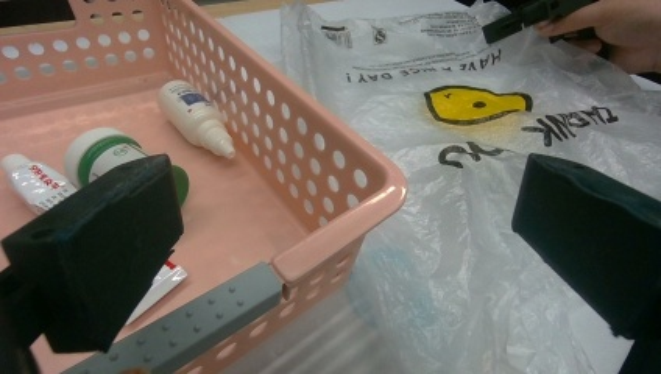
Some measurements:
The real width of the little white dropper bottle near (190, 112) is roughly 0.03 m.
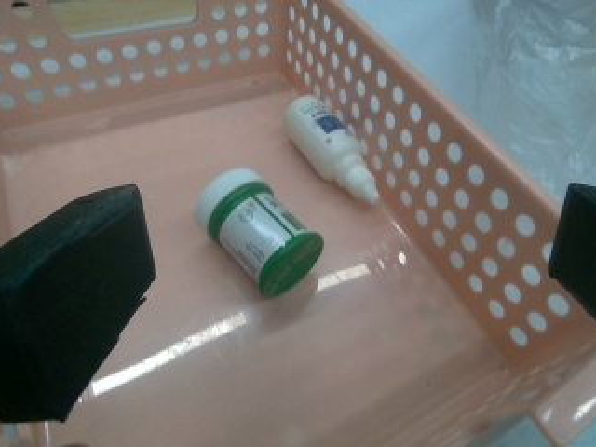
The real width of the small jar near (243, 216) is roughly 0.03 m.
